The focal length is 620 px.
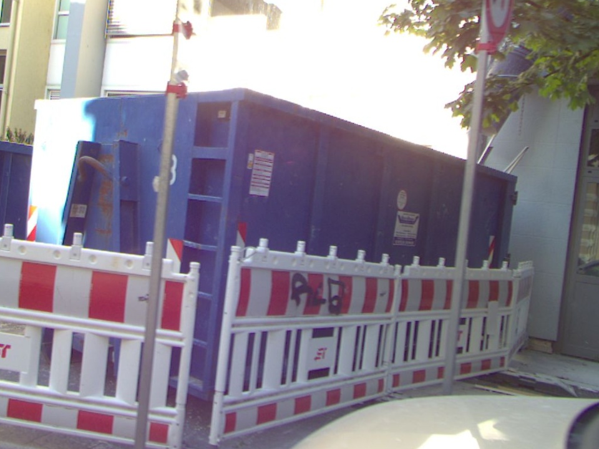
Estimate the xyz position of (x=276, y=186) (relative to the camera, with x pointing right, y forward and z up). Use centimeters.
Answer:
(-17, 423, 25)

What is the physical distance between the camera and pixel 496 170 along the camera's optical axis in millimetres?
8984

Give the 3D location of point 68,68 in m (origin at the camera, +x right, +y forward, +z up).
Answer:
(-4.64, 11.87, 3.03)

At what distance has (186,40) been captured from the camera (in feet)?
7.77

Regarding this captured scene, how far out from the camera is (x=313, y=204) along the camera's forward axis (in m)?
4.61

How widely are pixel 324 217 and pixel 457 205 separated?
2499 mm

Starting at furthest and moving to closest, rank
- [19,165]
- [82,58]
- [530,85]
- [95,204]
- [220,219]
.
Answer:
[82,58] → [19,165] → [530,85] → [95,204] → [220,219]

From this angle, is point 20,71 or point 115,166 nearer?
point 115,166

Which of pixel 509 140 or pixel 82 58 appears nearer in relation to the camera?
pixel 509 140

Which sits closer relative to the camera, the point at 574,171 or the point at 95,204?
the point at 95,204

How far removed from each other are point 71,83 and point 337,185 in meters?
8.89

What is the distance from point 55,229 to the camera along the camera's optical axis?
4.87 meters

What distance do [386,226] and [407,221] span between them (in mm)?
435

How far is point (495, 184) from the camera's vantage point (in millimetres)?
7652

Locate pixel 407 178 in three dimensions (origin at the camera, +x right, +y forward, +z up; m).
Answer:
(0.95, 5.78, 0.40)

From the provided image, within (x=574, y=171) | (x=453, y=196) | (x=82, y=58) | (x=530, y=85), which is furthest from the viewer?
(x=82, y=58)

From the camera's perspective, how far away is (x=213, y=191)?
161 inches

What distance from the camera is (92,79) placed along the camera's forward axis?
12.2 meters

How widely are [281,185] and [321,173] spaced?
457 mm

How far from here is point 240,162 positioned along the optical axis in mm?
3848

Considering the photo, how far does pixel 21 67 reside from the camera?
1240 cm

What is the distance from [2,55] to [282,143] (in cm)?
1108

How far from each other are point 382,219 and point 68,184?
2.65 metres
